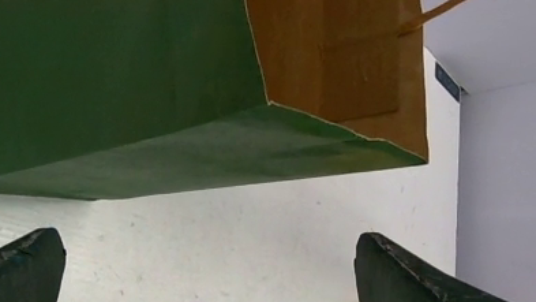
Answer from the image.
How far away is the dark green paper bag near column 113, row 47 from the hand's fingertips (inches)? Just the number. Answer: 3.9
